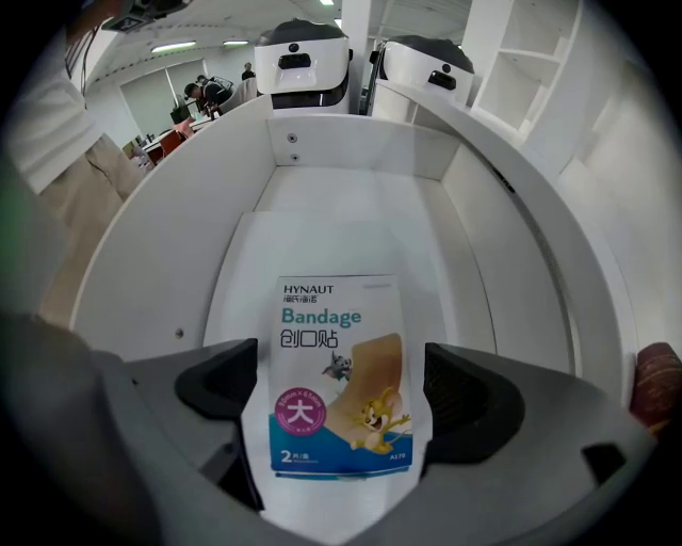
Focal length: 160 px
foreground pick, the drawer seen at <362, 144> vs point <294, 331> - Point <294, 331>.
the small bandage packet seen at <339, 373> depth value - 8.6 cm.
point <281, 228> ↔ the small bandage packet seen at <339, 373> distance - 13.8 cm.
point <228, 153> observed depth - 12.3 cm.
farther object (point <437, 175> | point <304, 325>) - Point <437, 175>.
